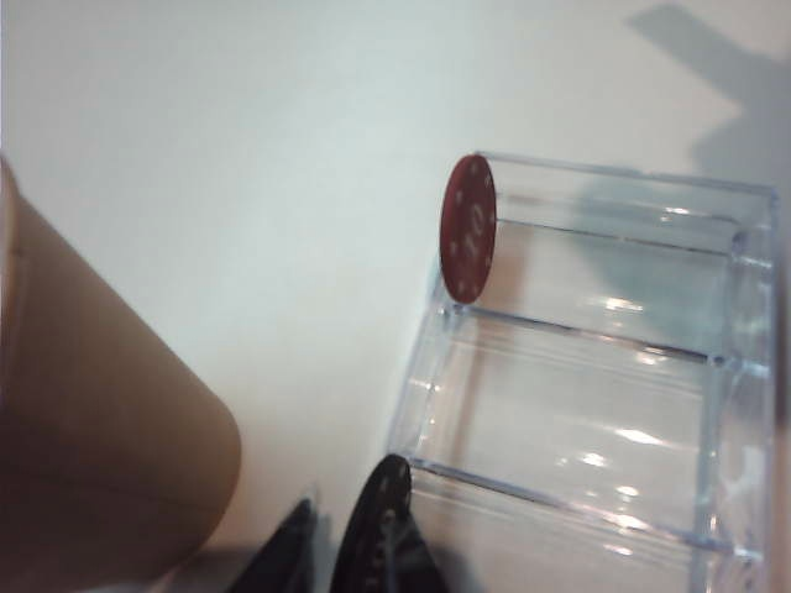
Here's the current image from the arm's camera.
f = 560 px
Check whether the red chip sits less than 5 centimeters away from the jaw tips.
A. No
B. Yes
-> A
